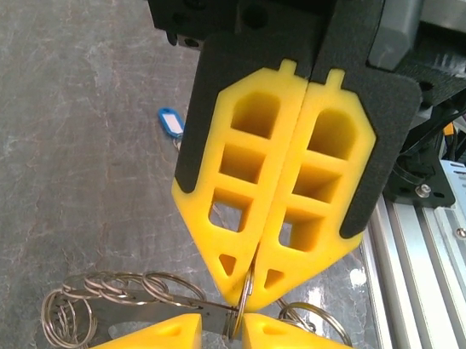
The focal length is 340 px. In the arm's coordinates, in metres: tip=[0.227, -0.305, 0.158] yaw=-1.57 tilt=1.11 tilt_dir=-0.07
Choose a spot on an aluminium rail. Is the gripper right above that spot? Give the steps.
Aluminium rail: pixel (439, 255)
Spot straight below the gripper: (220, 332)
Gap right in the picture ≈ 0.214 m
Gap up in the picture ≈ 0.116 m
Picture right, in the arm's axes = (cos(yaw), sin(yaw)) = (cos(-1.57), sin(-1.57)) = (0.001, -1.000)
Picture up, in the arm's axes = (-sin(yaw), cos(yaw)) = (1.000, 0.001)
Move = gap right × picture right + gap up × picture up = 0.214 × (0.001, -1.000) + 0.116 × (1.000, 0.001) = (0.116, -0.214) m
New position = tip + move = (0.227, -0.305) + (0.116, -0.214) = (0.343, -0.519) m
Distance to move = √(0.116² + (-0.214)²) = 0.243 m
Lined up (within 0.02 m)? 0.243 ≥ 0.02, so no
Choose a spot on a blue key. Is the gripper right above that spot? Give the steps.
Blue key: pixel (170, 123)
Spot straight below the gripper: (220, 332)
Gap right in the picture ≈ -0.036 m
Gap up in the picture ≈ 0.252 m
Picture right, in the arm's axes = (cos(yaw), sin(yaw)) = (cos(-1.57), sin(-1.57)) = (0.001, -1.000)
Picture up, in the arm's axes = (-sin(yaw), cos(yaw)) = (1.000, 0.001)
Move = gap right × picture right + gap up × picture up = -0.036 × (0.001, -1.000) + 0.252 × (1.000, 0.001) = (0.252, 0.036) m
New position = tip + move = (0.227, -0.305) + (0.252, 0.036) = (0.479, -0.269) m
Distance to move = √(0.252² + 0.036²) = 0.255 m
Lined up (within 0.02 m)? 0.255 ≥ 0.02, so no
